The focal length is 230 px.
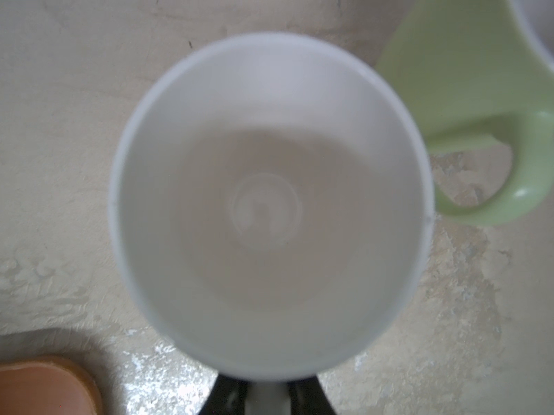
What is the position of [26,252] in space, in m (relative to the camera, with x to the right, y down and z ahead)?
(-0.161, 0.027, 0.142)

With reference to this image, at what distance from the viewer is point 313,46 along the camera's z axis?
61mm

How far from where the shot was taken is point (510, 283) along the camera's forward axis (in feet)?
0.60

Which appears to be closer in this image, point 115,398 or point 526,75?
point 526,75

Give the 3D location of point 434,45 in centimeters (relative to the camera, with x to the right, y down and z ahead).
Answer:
(6.3, -6.1, 9.6)

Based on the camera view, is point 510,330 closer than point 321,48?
No

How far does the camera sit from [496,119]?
90 mm

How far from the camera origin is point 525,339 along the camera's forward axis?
0.18 metres

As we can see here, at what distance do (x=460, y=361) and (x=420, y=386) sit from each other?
3.5cm

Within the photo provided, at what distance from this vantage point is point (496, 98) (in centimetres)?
8.4

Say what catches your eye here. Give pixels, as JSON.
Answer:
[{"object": "white mug", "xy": [268, 201]}]

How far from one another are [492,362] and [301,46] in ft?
0.80

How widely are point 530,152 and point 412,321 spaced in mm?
132

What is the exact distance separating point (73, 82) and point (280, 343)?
0.20 meters

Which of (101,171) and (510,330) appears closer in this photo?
(101,171)

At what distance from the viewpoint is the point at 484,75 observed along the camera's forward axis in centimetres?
8.3

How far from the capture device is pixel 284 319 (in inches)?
2.97

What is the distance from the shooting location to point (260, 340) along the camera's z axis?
0.213 ft
